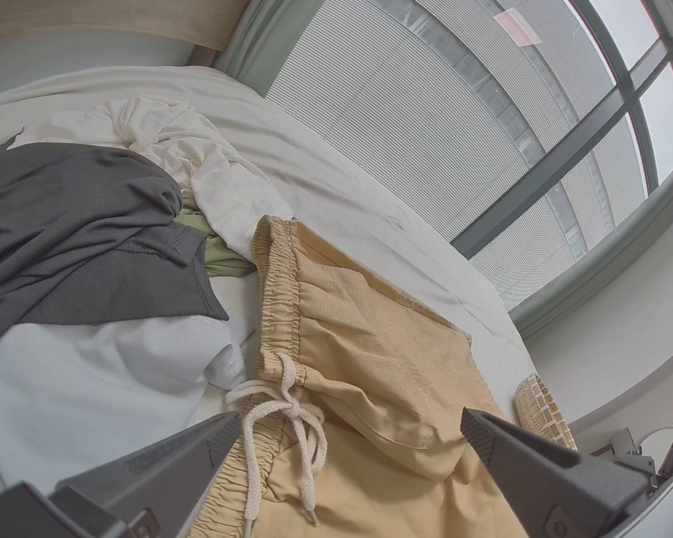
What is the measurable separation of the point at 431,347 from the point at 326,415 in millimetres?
256

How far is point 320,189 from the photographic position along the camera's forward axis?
487 millimetres

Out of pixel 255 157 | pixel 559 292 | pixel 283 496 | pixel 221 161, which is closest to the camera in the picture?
pixel 283 496

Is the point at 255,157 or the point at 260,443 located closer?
the point at 260,443

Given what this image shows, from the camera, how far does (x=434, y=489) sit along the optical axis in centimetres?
17.2

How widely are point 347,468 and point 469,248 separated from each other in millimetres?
1416

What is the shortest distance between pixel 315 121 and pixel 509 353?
4.080ft

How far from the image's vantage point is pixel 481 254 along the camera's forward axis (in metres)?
1.32

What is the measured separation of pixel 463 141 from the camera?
1.04m

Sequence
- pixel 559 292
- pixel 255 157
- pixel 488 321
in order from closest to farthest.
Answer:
pixel 255 157 < pixel 488 321 < pixel 559 292

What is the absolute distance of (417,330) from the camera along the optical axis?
36.6 cm

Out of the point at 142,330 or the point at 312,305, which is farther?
the point at 312,305

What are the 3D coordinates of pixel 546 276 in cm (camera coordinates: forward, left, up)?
(140.0, -155.6, -1.3)

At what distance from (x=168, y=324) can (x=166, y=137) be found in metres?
0.21

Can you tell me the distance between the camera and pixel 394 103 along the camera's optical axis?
0.97m

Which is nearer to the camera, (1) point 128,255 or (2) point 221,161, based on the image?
(1) point 128,255

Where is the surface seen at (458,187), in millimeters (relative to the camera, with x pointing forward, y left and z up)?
(1206, -666, 465)

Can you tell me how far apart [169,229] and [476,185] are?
1.44 m

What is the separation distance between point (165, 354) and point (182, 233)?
0.10 metres

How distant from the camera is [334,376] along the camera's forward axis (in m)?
0.16

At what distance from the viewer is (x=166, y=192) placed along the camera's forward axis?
172mm

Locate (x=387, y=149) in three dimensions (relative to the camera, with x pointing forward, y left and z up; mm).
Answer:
(1111, -244, 594)

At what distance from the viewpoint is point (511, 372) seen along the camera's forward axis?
551 mm
